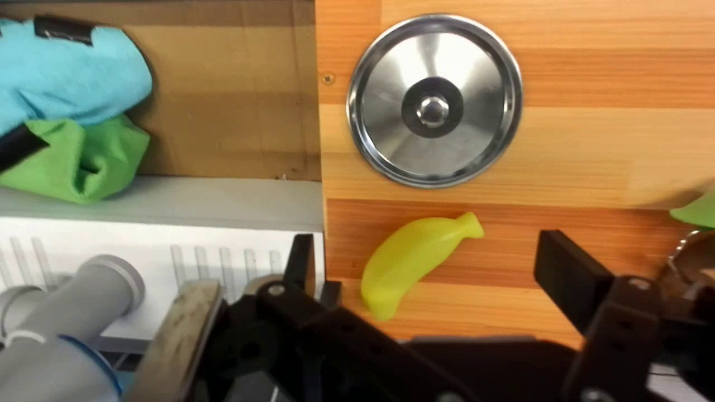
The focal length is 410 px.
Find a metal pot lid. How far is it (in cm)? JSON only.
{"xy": [435, 82], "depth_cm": 23.3}
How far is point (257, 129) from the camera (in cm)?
35.5
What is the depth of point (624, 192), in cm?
24.6
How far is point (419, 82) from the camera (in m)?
0.234
